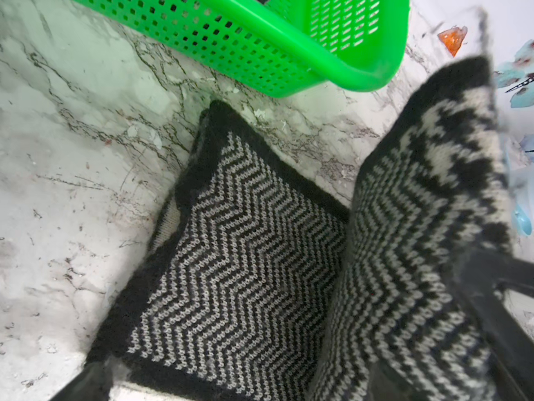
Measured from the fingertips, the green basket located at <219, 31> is 19 centimetres away.
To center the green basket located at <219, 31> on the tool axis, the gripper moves 1 centimetre to the left and 11 centimetres up.
